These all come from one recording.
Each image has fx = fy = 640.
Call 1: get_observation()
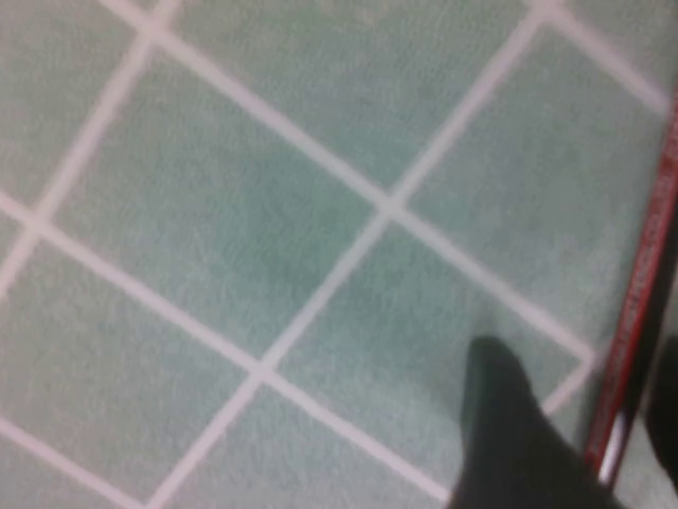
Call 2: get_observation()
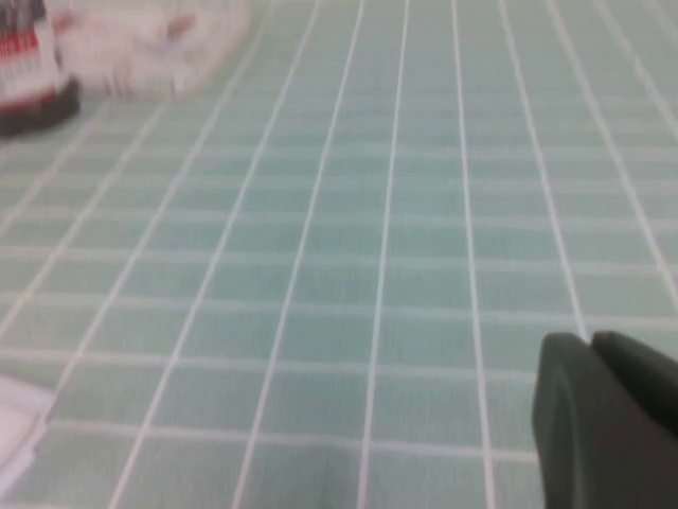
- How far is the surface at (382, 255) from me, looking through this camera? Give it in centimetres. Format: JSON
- {"value_cm": 35.3}
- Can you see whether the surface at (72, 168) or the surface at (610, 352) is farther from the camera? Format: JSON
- {"value": "surface at (72, 168)"}
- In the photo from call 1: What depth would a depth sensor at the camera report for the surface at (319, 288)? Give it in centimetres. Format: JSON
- {"value_cm": 12.6}
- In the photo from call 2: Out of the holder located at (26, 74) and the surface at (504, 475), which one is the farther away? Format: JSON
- {"value": "holder located at (26, 74)"}
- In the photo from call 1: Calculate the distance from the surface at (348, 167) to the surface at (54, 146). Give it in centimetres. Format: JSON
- {"value_cm": 5.4}
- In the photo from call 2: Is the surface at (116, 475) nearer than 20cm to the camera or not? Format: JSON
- {"value": false}
